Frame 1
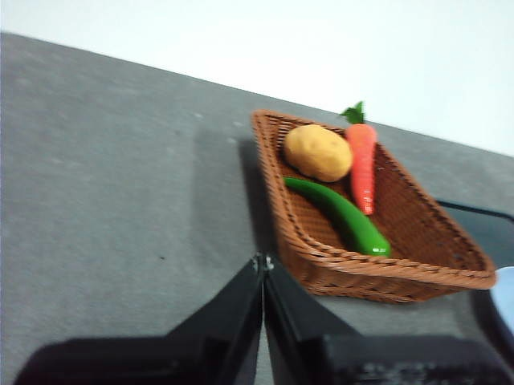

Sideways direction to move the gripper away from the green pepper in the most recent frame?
Left

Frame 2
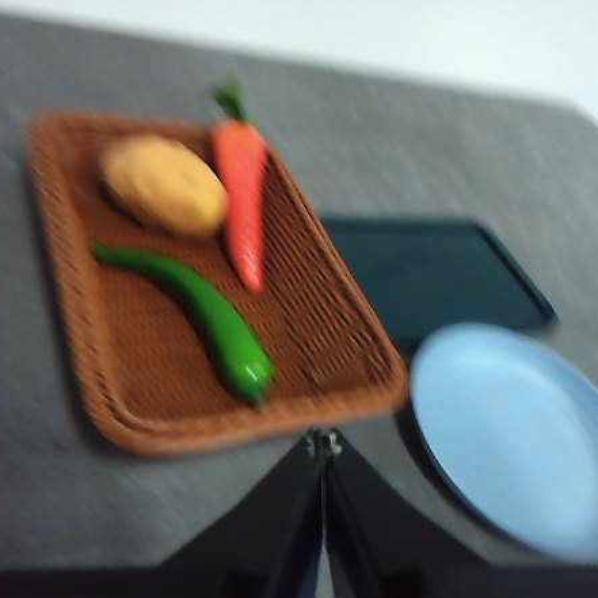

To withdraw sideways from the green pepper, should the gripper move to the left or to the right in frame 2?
Right

